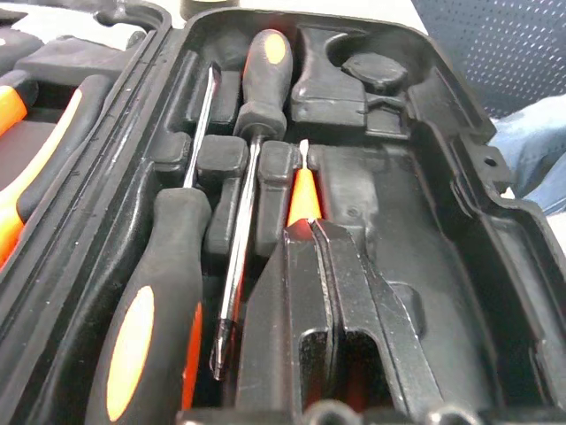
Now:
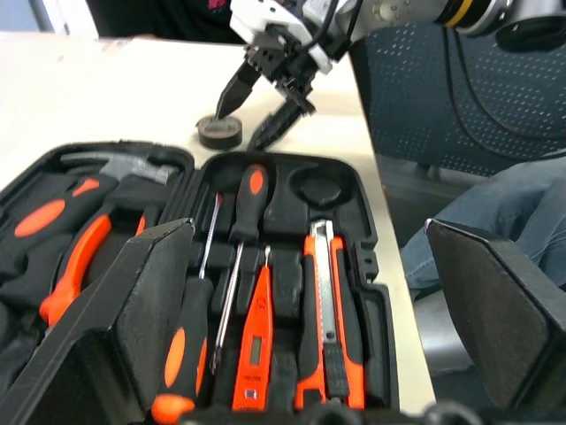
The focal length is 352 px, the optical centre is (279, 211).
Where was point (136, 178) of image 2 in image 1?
[74, 40]
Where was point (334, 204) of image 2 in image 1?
[401, 87]
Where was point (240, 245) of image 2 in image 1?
[256, 140]
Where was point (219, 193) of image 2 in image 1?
[214, 67]
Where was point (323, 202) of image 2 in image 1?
[383, 84]
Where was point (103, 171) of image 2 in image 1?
[16, 27]
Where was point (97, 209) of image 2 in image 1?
[0, 81]
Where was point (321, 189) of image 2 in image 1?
[377, 66]
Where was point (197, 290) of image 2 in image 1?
[180, 210]
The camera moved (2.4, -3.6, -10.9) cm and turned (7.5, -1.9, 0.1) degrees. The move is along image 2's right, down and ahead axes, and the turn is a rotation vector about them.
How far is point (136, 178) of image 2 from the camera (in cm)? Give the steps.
Match in image 1: (74, 40)
Lens distortion: small
Corrected for the turn = (74, 40) rotated by (-7.5, 1.9, -0.1) degrees = (99, 97)
Shift in y = 97 - 178 = -81 px
Pixels from centre = 97 - 211 = -114 px
Depth = (focal length * move down - pixels from centre * move ahead) / shift = (352 * (-3.6) - (-114) * (-10.9)) / (-81) = (-1267.2 - 1242.6) / (-81) = -2509.8 / (-81) = 31.0 cm
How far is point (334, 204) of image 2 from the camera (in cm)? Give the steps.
Match in image 1: (401, 87)
Lens distortion: small
Corrected for the turn = (401, 87) rotated by (-7.5, 1.9, -0.1) degrees = (409, 135)
Shift in x = 409 - 334 = 75 px
Pixels from centre = 409 - 279 = 130 px
Depth = (focal length * move right - pixels from centre * move ahead) / shift = (352 * 2.4 - 130 * (-10.9)) / 75 = (844.8 - (-1417)) / 75 = 2261.8 / 75 = 30.2 cm
